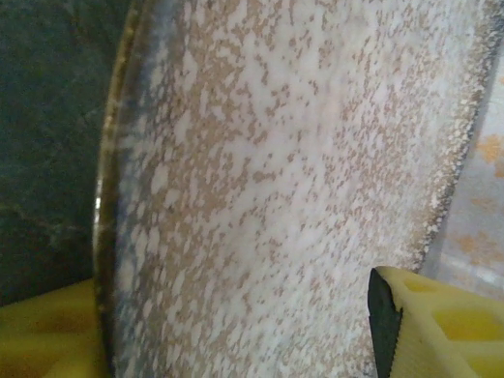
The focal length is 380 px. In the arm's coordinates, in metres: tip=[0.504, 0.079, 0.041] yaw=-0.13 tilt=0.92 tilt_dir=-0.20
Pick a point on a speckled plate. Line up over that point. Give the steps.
Speckled plate: pixel (306, 63)
Going straight down, the gripper lands at: (240, 269)
Gap right in the image: about 0.031 m
Gap up in the image: about 0.047 m
Image right, in the arm's axes = (cos(yaw), sin(yaw)) = (cos(-0.13), sin(-0.13)) = (0.992, -0.130)
Image up, in the arm's axes = (-sin(yaw), cos(yaw)) = (0.130, 0.992)
Move = gap right * image right + gap up * image up = 0.031 * (0.992, -0.130) + 0.047 * (0.130, 0.992) = (0.037, 0.043) m
Target = tip + move = (0.504, 0.079) + (0.037, 0.043) = (0.541, 0.122) m
Distance to move = sqrt(0.037^2 + 0.043^2) = 0.057 m
Lined up already (within 0.02 m)? 0.057 >= 0.02, so no
